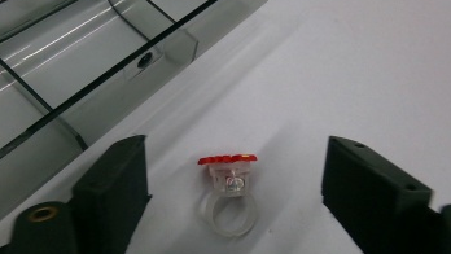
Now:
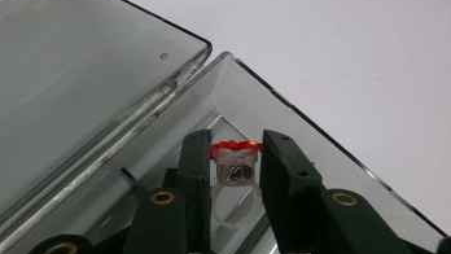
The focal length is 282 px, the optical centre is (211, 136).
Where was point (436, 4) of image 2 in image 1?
out of view
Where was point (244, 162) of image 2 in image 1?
moved
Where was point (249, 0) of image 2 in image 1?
out of view
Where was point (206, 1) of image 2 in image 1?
out of view
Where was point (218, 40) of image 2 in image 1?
out of view
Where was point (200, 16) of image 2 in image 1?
out of view
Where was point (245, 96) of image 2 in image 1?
out of view
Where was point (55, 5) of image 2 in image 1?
out of view
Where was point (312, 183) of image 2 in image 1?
on the gripper
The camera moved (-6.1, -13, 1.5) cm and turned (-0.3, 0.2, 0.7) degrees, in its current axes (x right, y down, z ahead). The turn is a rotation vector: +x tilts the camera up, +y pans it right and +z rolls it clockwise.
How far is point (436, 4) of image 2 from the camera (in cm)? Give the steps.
Match in image 1: out of view, so can't triangulate
Depth ≈ 23.0 cm
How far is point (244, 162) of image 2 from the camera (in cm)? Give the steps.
Match in image 1: it moved, so can't triangulate
Depth ≈ 9.5 cm
